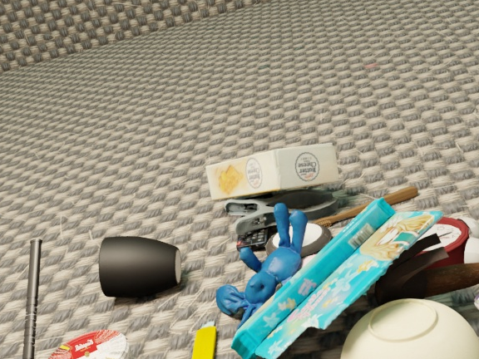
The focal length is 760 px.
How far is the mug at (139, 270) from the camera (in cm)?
106.3
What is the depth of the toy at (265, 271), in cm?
93.8
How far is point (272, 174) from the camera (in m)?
1.113
